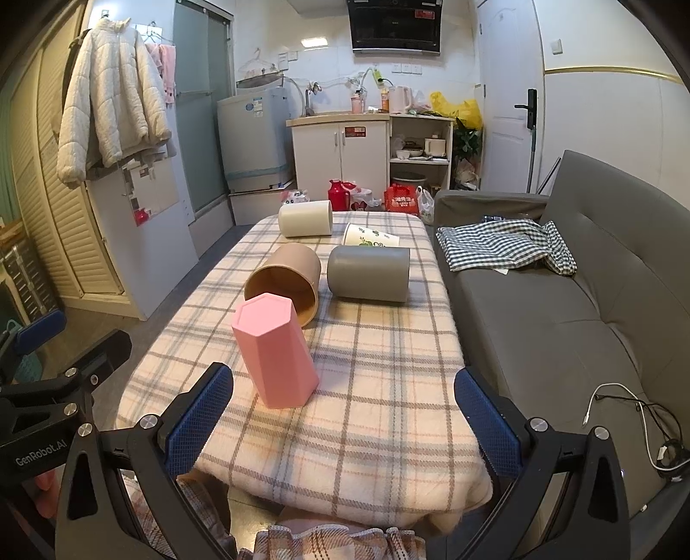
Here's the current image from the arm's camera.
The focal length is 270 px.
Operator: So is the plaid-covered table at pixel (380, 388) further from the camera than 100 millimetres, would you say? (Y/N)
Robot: Y
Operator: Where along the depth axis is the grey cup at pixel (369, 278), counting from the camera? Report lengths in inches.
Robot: 12.7 inches
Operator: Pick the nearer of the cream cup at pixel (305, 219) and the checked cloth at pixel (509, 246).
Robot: the cream cup
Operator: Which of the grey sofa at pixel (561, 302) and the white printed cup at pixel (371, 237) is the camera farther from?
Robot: the grey sofa
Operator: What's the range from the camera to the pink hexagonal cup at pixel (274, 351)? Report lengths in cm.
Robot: 19.3 centimetres
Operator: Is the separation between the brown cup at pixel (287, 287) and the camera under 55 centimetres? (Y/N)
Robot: Y
